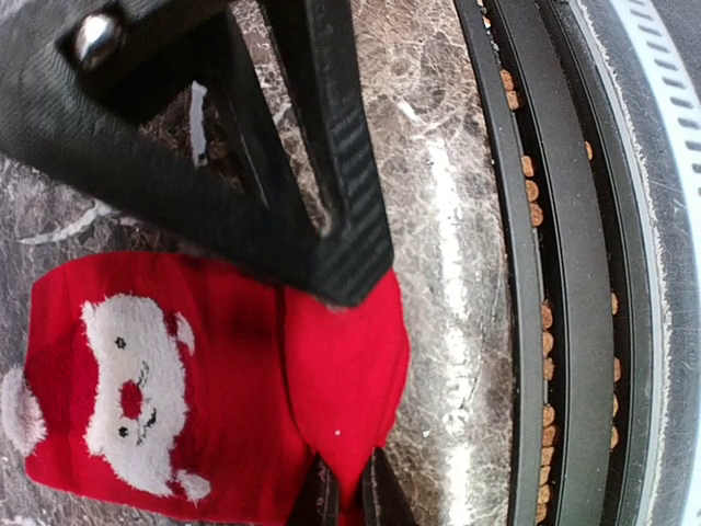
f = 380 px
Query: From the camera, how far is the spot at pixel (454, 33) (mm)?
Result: Roughly 121 millimeters.
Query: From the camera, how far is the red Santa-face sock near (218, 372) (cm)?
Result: Roughly 10.0 centimeters.
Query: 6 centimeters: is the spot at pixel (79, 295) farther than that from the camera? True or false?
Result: True.
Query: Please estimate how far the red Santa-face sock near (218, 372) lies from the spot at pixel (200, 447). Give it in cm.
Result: Roughly 2.4 centimeters.
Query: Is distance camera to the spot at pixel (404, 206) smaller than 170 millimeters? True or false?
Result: True.
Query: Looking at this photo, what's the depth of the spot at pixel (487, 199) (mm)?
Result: Roughly 111 millimeters.
